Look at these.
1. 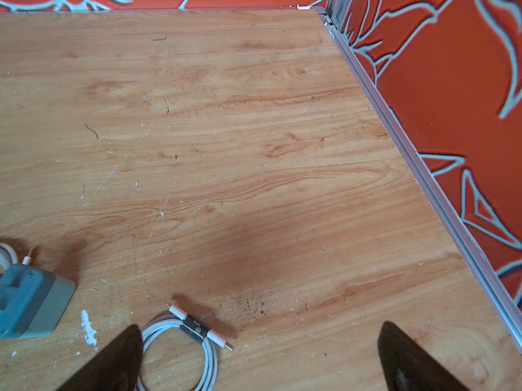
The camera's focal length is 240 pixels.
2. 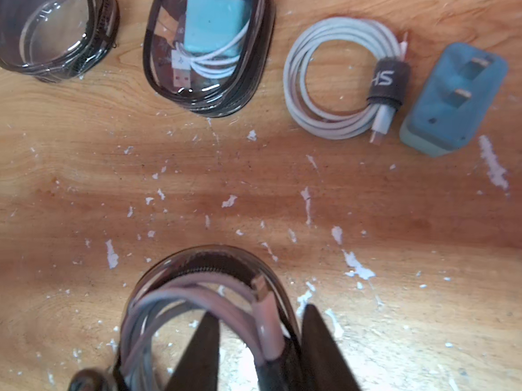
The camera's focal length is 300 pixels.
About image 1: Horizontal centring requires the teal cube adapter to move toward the right.
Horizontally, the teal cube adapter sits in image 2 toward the right.
